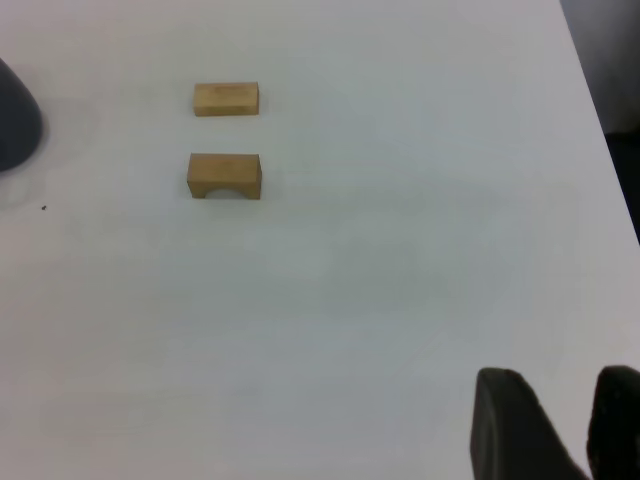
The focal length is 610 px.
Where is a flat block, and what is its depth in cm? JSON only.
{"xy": [226, 100], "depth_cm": 58.9}
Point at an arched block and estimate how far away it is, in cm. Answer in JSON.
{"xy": [224, 174], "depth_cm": 52.9}
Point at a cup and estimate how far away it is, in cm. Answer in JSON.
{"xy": [15, 121], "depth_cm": 54.2}
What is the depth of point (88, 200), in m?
0.55
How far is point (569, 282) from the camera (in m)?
0.51
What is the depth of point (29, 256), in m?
0.52
